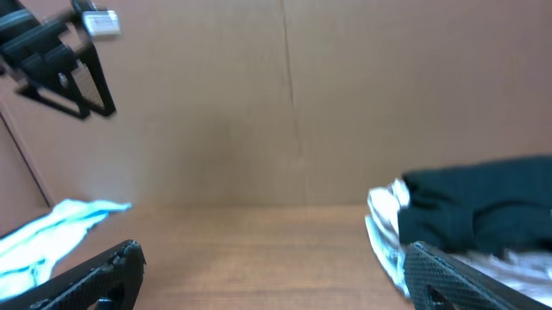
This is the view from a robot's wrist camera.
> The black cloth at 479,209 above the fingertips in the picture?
Yes.
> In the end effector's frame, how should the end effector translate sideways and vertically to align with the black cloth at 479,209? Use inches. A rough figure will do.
Move the gripper 9in right and 4in down.
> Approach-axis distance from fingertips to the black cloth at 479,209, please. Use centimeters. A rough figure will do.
That'd be 19cm.
